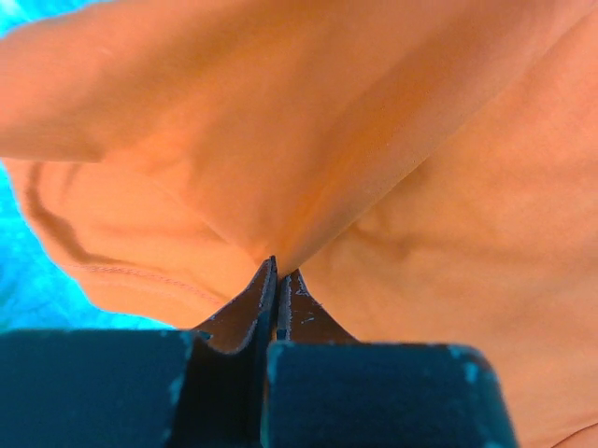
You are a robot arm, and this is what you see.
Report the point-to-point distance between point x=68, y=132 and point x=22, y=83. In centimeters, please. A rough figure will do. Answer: Around 2cm.
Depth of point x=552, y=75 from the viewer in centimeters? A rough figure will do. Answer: 13cm or so.
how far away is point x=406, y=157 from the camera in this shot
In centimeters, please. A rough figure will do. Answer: The depth is 14cm.
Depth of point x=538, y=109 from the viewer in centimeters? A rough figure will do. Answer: The depth is 14cm.
